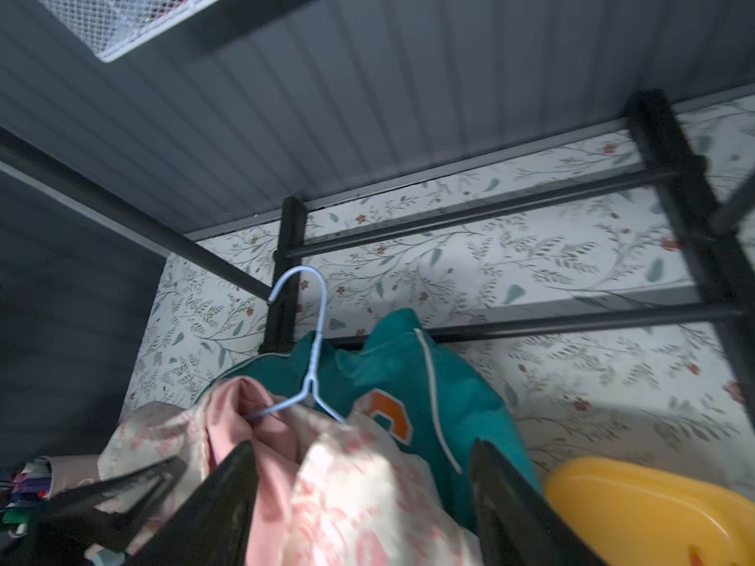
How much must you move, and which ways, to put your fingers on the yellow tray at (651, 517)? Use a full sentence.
My fingers reach the yellow tray once I move 25.5 centimetres right, 22.2 centimetres down and 10.6 centimetres forward.
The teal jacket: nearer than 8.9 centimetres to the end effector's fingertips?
nope
